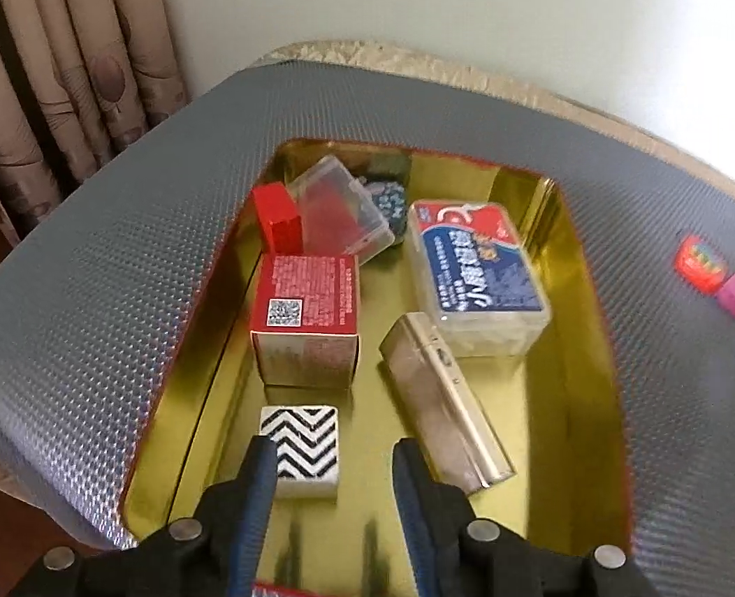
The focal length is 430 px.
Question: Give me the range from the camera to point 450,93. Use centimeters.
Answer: 42.6 centimeters

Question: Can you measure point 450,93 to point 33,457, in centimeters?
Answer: 48.9 centimeters

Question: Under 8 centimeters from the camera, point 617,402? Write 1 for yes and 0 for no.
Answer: 0

